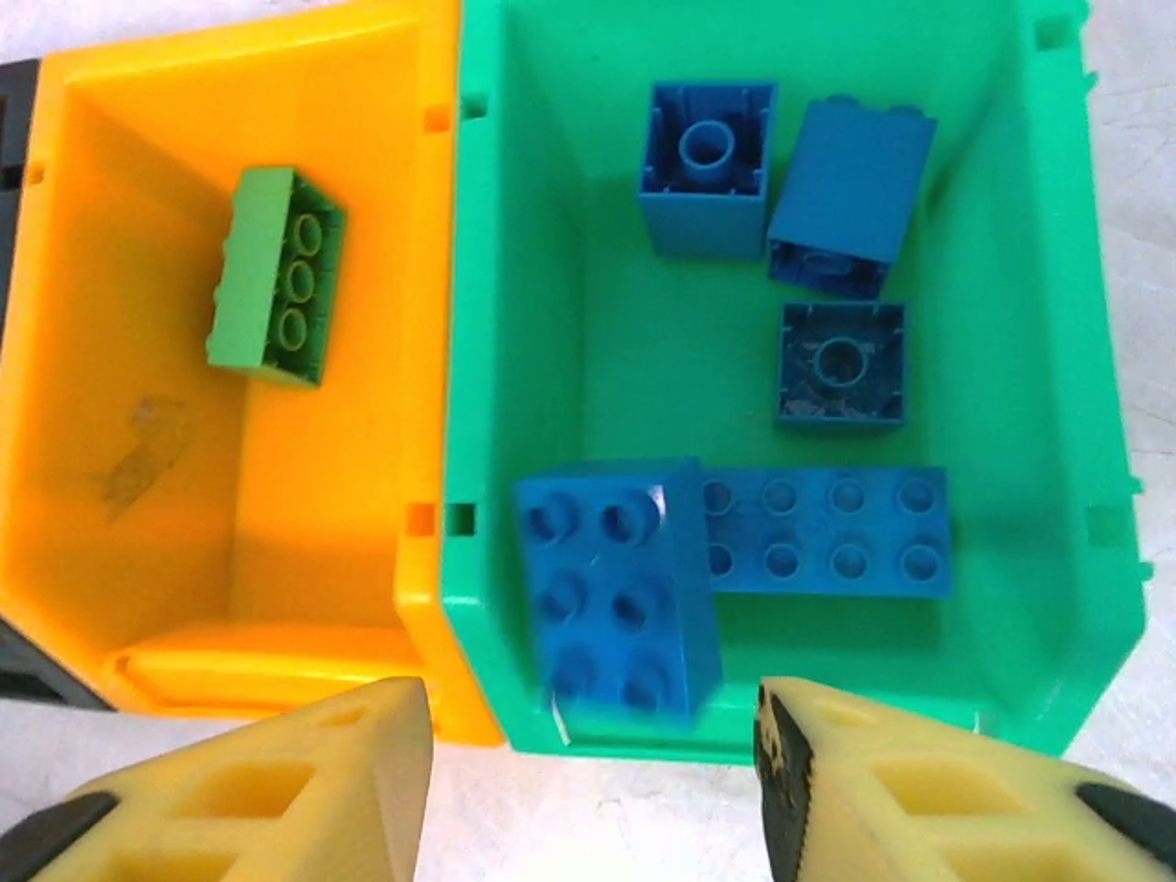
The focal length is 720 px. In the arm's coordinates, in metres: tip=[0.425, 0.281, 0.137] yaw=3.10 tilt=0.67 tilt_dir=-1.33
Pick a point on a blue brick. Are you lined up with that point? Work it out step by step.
Blue brick: at (614, 531)
Spot straight below the gripper: (646, 669)
Error right in the picture ≈ -0.005 m
Error up in the picture ≈ 0.027 m
Picture right, in the arm's axes = (cos(yaw), sin(yaw)) = (cos(3.10), sin(3.10)) = (-0.999, 0.042)
Picture up, in the arm's axes = (-sin(yaw), cos(yaw)) = (-0.042, -0.999)
Move = error right × picture right + error up × picture up = -0.005 × (-0.999, 0.042) + 0.027 × (-0.042, -0.999) = (0.004, -0.027) m
New position = tip + move = (0.425, 0.281) + (0.004, -0.027) = (0.429, 0.254) m
Distance to move = √(0.004² + (-0.027)²) = 0.027 m
Lined up (within 0.02 m)? 0.027 ≥ 0.02, so no
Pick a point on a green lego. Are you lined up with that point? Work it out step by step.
Green lego: at (276, 293)
Spot straight below the gripper: (646, 669)
Error right in the picture ≈ -0.121 m
Error up in the picture ≈ 0.106 m
Picture right, in the arm's axes = (cos(yaw), sin(yaw)) = (cos(3.10), sin(3.10)) = (-0.999, 0.042)
Picture up, in the arm's axes = (-sin(yaw), cos(yaw)) = (-0.042, -0.999)
Move = error right × picture right + error up × picture up = -0.121 × (-0.999, 0.042) + 0.106 × (-0.042, -0.999) = (0.116, -0.111) m
New position = tip + move = (0.425, 0.281) + (0.116, -0.111) = (0.541, 0.170) m
Distance to move = √(0.116² + (-0.111)²) = 0.161 m
Lined up (within 0.02 m)? 0.161 ≥ 0.02, so no
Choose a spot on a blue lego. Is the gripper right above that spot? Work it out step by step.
Blue lego: at (838, 225)
Spot straight below the gripper: (646, 669)
Error right in the picture ≈ 0.046 m
Error up in the picture ≈ 0.103 m
Picture right, in the arm's axes = (cos(yaw), sin(yaw)) = (cos(3.10), sin(3.10)) = (-0.999, 0.042)
Picture up, in the arm's axes = (-sin(yaw), cos(yaw)) = (-0.042, -0.999)
Move = error right × picture right + error up × picture up = 0.046 × (-0.999, 0.042) + 0.103 × (-0.042, -0.999) = (-0.050, -0.101) m
New position = tip + move = (0.425, 0.281) + (-0.050, -0.101) = (0.375, 0.180) m
Distance to move = √((-0.050)² + (-0.101)²) = 0.113 m
Lined up (within 0.02 m)? 0.113 ≥ 0.02, so no
